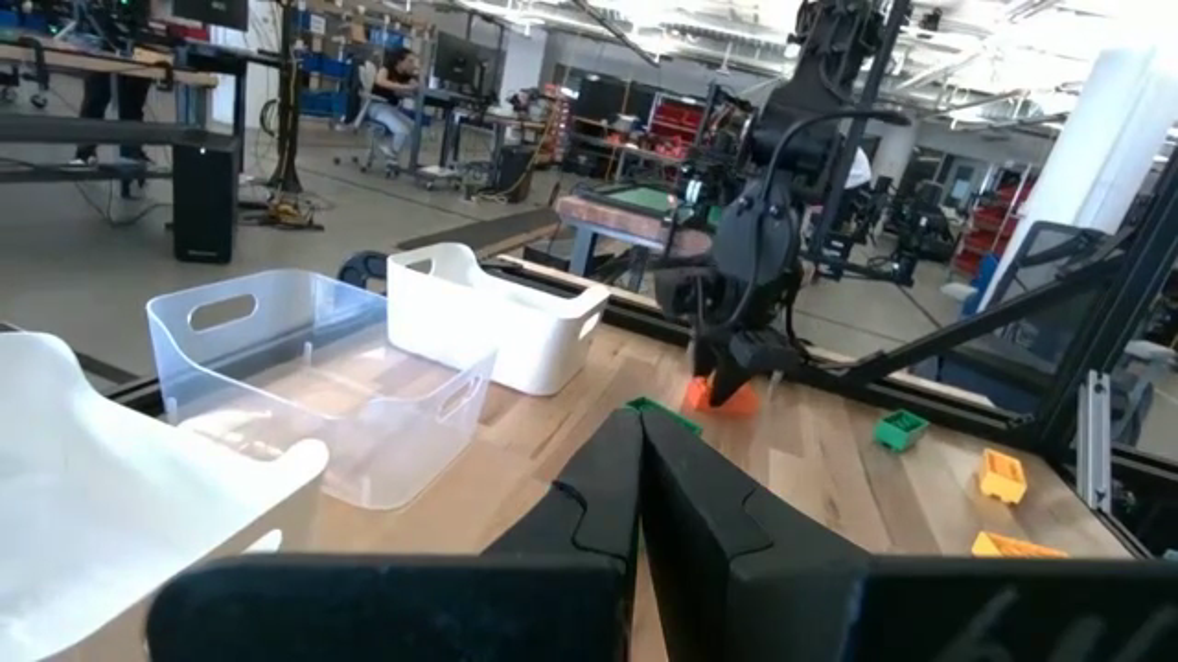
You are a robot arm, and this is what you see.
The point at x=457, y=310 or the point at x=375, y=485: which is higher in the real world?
The point at x=457, y=310.
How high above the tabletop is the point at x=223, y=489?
~0.045 m.
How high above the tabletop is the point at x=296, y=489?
~0.086 m.
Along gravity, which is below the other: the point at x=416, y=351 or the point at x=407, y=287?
The point at x=416, y=351.
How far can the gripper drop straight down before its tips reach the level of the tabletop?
~0.197 m.
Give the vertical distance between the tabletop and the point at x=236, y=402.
~0.049 m.
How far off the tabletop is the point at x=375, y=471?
~0.035 m.
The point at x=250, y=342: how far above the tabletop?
~0.034 m.
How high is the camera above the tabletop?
~0.252 m.
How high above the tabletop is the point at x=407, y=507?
~0.000 m.
